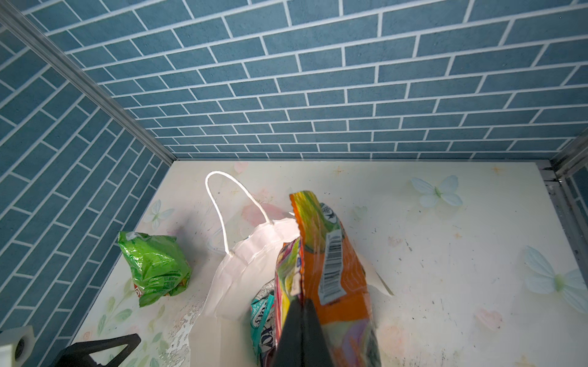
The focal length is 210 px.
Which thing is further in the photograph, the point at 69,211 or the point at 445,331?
the point at 69,211

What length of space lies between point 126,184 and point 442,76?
94.5 cm

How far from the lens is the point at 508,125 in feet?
1.46

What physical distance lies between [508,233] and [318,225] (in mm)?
549

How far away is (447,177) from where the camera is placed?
0.53m

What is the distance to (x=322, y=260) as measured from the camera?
0.338 ft

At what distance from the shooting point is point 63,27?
48.0cm

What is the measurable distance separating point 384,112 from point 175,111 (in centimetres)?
60.4

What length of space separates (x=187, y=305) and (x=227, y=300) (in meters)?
0.31

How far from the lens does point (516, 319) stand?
0.37 meters

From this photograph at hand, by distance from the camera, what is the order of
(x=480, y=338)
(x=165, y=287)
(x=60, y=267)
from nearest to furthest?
(x=480, y=338)
(x=165, y=287)
(x=60, y=267)

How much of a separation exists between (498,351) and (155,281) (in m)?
0.69

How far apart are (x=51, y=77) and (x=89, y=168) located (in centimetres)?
23.0

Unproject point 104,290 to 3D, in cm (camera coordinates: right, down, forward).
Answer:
(-56.9, 27.5, 60.9)

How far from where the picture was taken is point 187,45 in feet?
1.50

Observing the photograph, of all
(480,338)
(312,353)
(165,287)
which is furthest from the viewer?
(165,287)

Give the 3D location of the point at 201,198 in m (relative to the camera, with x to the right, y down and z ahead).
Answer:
(-0.320, 0.026, 0.693)

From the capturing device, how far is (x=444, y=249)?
1.481 feet

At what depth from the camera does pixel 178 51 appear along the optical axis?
47.2 centimetres

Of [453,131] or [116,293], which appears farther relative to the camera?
[116,293]

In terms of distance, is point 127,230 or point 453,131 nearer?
point 453,131

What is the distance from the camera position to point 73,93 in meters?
0.58

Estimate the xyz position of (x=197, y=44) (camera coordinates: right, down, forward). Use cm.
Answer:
(-21.7, -29.7, 45.1)
